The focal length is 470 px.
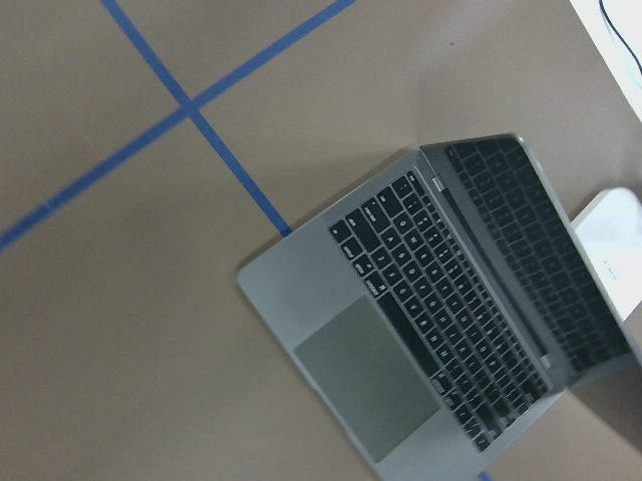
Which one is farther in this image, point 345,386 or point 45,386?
point 345,386

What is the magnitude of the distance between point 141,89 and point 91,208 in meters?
0.107

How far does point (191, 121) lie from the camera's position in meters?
0.396

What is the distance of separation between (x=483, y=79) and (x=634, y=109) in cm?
19.8

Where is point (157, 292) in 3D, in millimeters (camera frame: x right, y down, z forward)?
(-137, 42, 391)

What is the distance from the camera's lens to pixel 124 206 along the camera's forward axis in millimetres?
383

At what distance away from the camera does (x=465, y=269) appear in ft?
1.517

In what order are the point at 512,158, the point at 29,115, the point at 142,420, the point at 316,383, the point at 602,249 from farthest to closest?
1. the point at 602,249
2. the point at 316,383
3. the point at 142,420
4. the point at 29,115
5. the point at 512,158

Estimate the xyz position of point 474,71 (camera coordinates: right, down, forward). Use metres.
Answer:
(0.155, -0.172, 0.468)

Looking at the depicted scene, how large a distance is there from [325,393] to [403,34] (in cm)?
34.7

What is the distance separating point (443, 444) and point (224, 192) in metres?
0.321

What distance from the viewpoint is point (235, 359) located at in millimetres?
408

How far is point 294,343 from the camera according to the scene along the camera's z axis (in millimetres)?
418

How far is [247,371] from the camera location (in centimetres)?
41.1

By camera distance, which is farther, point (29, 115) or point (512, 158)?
point (29, 115)

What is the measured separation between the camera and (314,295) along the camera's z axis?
42.2cm

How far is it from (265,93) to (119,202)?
0.511 feet

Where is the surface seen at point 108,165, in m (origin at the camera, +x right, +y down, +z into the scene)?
(-0.173, -0.063, 0.380)

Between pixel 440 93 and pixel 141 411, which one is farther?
pixel 440 93

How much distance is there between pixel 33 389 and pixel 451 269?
37.8 centimetres

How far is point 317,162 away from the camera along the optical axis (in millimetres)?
426

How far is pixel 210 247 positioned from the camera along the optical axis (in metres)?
0.402

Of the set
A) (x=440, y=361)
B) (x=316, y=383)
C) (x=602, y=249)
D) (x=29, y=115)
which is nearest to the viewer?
(x=29, y=115)
